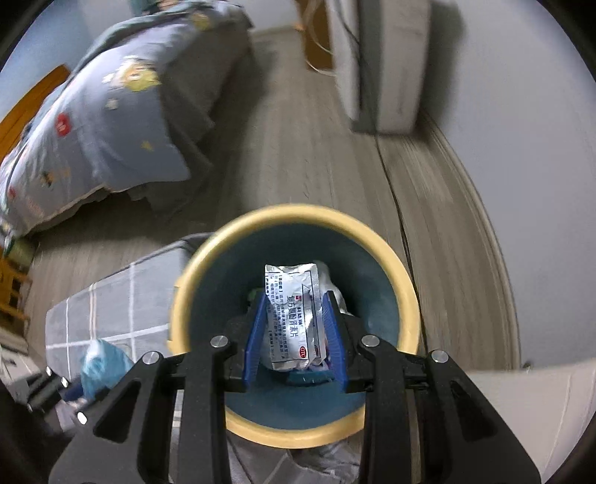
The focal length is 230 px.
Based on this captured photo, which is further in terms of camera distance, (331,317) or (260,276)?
(260,276)

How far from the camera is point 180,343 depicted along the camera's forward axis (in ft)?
0.680

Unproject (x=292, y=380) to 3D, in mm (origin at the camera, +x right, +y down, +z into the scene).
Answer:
(-5, 236, 345)

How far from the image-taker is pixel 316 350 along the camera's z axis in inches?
4.45

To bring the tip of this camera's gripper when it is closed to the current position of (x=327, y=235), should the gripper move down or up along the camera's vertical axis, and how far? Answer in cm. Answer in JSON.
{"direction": "up", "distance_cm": 4.6}

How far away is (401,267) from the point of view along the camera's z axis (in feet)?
0.700

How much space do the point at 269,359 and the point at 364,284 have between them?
210mm

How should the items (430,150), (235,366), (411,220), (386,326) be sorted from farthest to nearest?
(430,150) > (411,220) > (386,326) > (235,366)

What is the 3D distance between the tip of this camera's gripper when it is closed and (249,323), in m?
0.042

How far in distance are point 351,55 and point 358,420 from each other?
745 millimetres

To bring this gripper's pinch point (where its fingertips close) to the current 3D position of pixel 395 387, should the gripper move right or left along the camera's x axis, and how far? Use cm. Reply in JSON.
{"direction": "right", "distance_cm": 2.9}

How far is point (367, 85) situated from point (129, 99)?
61.7 centimetres

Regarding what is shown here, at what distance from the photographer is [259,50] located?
138.9cm

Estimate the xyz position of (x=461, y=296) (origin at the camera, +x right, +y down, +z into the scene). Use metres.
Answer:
(0.388, 0.123, 0.420)

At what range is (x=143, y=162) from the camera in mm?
419

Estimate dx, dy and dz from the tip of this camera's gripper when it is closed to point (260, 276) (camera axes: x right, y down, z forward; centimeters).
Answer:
(-5.5, 1.4, 22.2)

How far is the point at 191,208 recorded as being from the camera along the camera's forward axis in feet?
2.127

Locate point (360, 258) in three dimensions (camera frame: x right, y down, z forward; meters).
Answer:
(0.077, 0.018, 0.262)

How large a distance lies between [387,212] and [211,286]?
459 millimetres

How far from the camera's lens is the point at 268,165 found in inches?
26.79

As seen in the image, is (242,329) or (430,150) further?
(430,150)

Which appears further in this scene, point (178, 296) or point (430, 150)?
point (430, 150)

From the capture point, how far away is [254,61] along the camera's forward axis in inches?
48.82

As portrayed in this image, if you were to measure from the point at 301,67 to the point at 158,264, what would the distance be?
4.403 ft

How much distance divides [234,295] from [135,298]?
16.0 cm

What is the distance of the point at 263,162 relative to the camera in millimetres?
691

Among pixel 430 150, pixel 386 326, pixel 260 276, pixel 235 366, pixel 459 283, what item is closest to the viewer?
pixel 235 366
